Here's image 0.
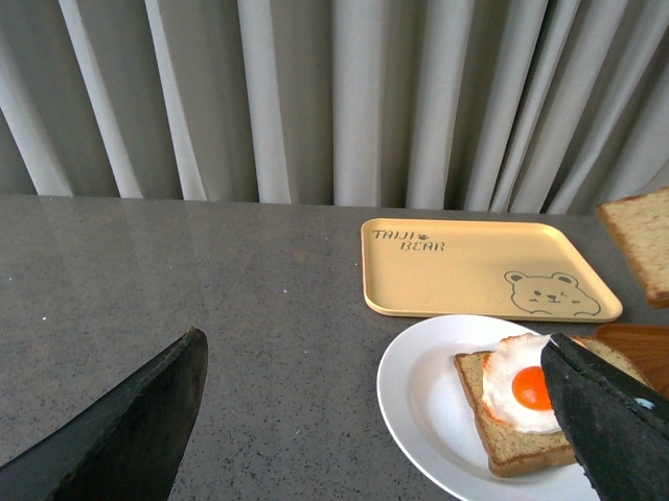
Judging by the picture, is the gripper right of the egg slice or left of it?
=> Left.
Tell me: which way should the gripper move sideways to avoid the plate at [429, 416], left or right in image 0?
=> Left.
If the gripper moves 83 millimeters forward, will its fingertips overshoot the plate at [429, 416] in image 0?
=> No.
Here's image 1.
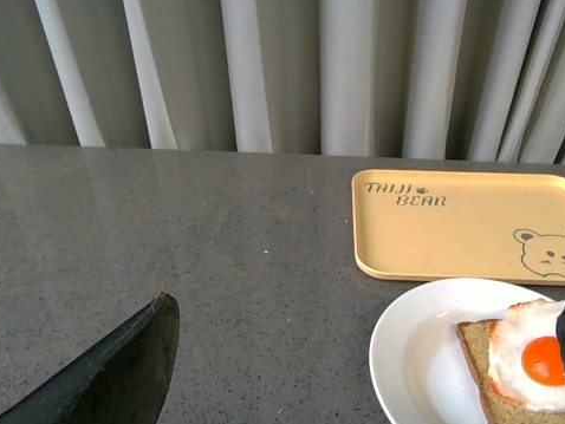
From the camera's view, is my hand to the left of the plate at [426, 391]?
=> Yes.
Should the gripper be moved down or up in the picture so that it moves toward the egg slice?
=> Down.
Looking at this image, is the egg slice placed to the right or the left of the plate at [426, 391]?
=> Right.
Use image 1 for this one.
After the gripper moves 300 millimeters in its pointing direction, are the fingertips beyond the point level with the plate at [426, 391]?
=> Yes.
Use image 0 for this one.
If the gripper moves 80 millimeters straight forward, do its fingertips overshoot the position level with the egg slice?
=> No.
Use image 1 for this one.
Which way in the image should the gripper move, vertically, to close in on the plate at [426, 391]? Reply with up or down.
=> Down.
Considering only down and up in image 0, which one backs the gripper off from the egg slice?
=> Up.
